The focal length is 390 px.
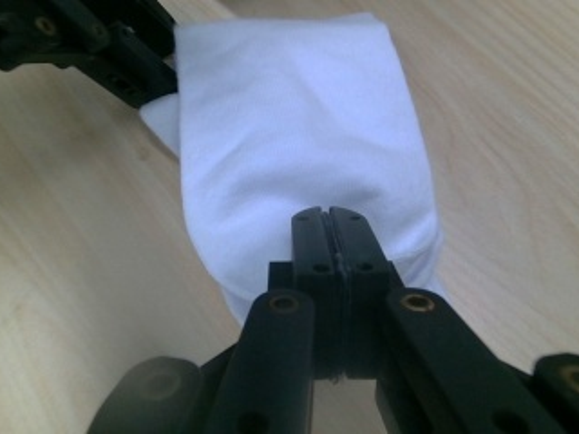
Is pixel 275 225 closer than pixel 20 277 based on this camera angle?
Yes

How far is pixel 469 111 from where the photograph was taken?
164 mm

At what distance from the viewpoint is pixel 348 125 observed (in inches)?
4.80

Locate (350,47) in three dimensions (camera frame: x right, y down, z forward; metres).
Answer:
(0.022, -0.060, 0.139)

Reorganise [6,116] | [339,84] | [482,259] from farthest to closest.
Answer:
[6,116] → [482,259] → [339,84]

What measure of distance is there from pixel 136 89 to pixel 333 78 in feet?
0.26

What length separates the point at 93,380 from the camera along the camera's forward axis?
0.509 ft

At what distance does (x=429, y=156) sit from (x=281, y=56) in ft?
0.24

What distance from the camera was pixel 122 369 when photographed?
15.5 cm

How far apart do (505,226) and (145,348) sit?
150 mm

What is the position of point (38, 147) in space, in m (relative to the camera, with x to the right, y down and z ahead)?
(-0.115, -0.032, 0.180)

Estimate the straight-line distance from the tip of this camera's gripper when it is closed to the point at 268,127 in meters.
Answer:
0.04

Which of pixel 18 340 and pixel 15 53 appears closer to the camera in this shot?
pixel 15 53

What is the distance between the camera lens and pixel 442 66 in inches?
6.68

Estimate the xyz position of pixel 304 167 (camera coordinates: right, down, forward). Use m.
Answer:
(0.004, -0.014, 0.112)

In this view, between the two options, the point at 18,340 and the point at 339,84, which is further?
the point at 18,340

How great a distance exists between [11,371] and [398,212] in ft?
0.54

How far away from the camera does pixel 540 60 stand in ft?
0.55

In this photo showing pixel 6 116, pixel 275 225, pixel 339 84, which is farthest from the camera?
pixel 6 116

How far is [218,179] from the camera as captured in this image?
0.378ft

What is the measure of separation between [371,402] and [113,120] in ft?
0.53

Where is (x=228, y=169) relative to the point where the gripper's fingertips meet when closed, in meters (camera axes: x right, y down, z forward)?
(-0.027, -0.020, 0.003)

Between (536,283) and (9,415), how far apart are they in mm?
212

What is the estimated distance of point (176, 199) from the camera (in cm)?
16.8

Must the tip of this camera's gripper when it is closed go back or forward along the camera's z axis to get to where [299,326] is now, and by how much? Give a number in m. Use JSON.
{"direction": "back", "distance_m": 0.054}

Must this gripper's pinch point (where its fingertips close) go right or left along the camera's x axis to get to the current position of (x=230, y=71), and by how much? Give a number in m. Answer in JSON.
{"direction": "left", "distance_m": 0.029}

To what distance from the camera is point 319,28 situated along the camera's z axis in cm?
14.3
